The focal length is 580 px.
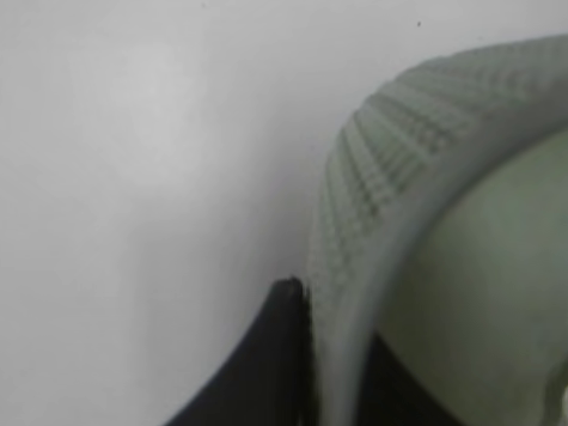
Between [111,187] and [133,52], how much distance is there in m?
0.053

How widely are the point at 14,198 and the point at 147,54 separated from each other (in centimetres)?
7.4

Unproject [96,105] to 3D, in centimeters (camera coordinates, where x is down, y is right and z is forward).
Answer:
(-4.1, -7.2, 22.5)

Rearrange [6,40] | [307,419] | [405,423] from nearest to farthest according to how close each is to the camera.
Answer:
1. [405,423]
2. [307,419]
3. [6,40]

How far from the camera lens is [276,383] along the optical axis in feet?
0.272

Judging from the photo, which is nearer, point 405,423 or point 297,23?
point 405,423

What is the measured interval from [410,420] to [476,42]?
0.613 ft

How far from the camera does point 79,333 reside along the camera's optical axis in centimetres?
23.7

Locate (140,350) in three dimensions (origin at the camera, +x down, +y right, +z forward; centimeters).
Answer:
(5.4, -5.7, 23.9)

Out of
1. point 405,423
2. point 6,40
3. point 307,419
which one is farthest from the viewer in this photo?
point 6,40

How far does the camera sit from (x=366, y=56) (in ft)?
0.740

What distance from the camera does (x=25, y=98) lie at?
0.731 ft

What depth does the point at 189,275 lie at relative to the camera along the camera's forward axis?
236 millimetres

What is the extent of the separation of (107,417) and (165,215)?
83 mm

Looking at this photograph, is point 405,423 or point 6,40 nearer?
point 405,423

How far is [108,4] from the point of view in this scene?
0.720 feet

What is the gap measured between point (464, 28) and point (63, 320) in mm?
194

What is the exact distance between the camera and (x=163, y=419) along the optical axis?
0.800 ft

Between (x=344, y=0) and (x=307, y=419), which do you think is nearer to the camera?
(x=307, y=419)

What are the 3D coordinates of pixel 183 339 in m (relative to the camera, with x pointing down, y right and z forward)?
(0.050, -0.040, 0.240)

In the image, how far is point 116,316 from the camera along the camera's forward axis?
0.777 feet

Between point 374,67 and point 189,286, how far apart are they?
0.372 feet

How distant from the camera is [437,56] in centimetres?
22.5
